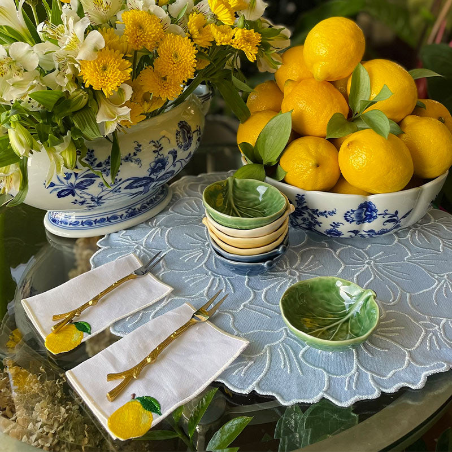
> Any idea how wide the green cabbage leaf bowl at (329, 312) is?
I'd estimate 9.4 centimetres.
> Longest visible extent of the cream ceramic bowl at (255, 230)?
It measures roughly 8.3 centimetres.
> For a 4 centimetres opening, is the white linen napkin at (164, 371) narrow enough?
No.
> how long is the gold cocktail fork at (160, 348)
It's 13.9 centimetres long.
> Which object, the white linen napkin at (164, 371) or the pedestal foot of vase at (107, 216), has more distance to the camera?
The pedestal foot of vase, it's more distant.
> how long the white linen napkin at (164, 371) in real life
Around 16.0 centimetres long.
